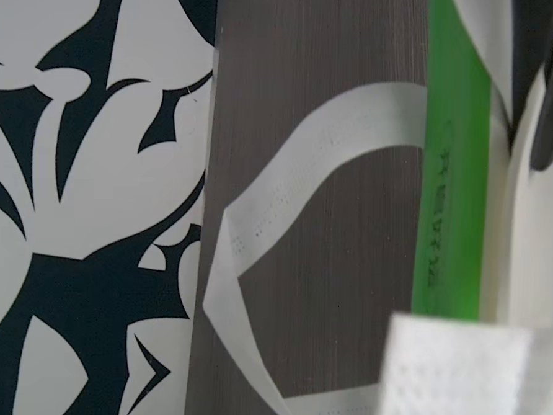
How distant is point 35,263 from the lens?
447 mm

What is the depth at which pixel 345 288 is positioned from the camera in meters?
0.414

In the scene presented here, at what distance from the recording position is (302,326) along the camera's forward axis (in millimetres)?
436

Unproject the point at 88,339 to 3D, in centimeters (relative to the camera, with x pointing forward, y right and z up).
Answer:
(46.9, -19.2, -13.2)

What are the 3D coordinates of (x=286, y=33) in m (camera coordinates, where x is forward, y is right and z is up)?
(0.558, 0.018, 0.208)

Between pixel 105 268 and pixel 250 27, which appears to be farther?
pixel 250 27

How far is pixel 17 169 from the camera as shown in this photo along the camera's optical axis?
45.1 centimetres

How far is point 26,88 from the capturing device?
471 mm

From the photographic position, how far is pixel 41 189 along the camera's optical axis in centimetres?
46.3

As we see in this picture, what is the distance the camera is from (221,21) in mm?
649

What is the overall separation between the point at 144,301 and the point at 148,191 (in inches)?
4.97

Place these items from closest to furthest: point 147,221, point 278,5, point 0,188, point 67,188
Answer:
1. point 0,188
2. point 67,188
3. point 147,221
4. point 278,5

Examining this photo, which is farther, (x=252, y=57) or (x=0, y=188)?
(x=252, y=57)

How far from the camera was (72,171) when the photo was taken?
1.602 feet

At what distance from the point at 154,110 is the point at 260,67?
145mm

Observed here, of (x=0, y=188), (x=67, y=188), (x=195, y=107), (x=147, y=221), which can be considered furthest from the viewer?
(x=195, y=107)

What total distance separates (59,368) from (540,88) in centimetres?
47.7

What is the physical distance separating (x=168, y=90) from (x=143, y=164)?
0.360 feet

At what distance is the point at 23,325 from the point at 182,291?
0.174m

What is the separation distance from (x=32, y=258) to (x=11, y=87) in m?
0.156

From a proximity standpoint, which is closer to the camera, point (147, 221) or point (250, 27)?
point (147, 221)

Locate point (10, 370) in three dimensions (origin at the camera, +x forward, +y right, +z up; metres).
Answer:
(0.415, -0.236, -0.141)

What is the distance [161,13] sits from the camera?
2.011ft
